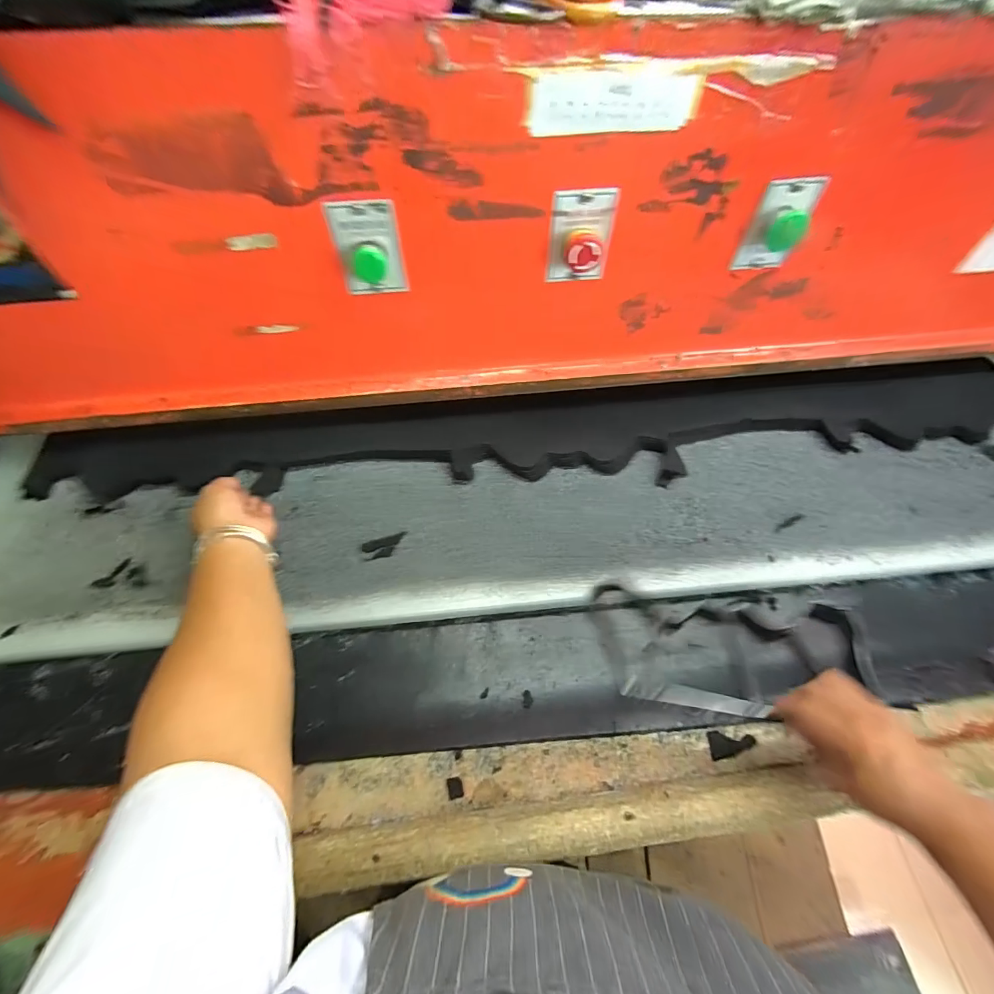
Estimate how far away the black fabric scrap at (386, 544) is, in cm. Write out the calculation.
Endpoints: (360, 548), (406, 535)
True size ≈ 6.0 cm
Apparent size = √((406 - 360)² + (548 - 535)²) = 48 px
Focal length ≈ 430 px
Depth = focal length · true size / apparent size = 430 · 6.0 / 48 = 53.8 cm
